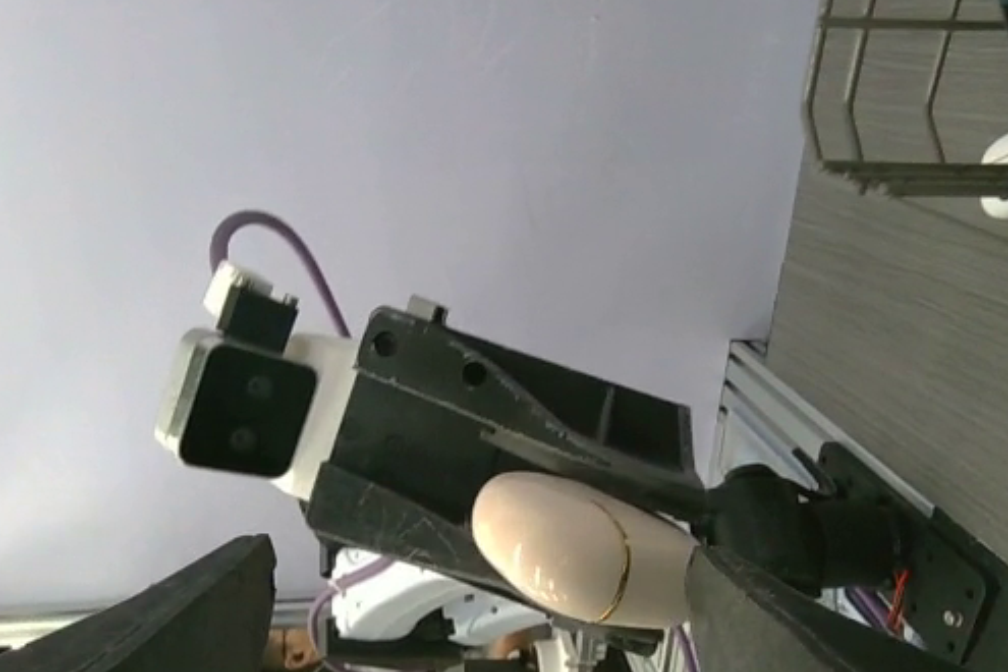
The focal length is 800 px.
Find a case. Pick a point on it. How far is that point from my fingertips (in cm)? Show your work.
Where the fingertips would meet: at (476, 551), depth ≈ 14.9 cm
Case: at (571, 548), depth ≈ 15.7 cm
Forward = object depth - fingertip depth = 15.7 - 14.9 = 0.8 cm
Right of the fingertips ≈ 1.8 cm
Down from the fingertips ≈ 0.0 cm
Straight-line distance = √(forward² + right² + down²) = √(0.8² + 1.8² + 0.0²) = 2.0 cm
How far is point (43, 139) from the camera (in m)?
0.659
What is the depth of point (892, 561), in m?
0.534
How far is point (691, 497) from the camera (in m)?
0.171
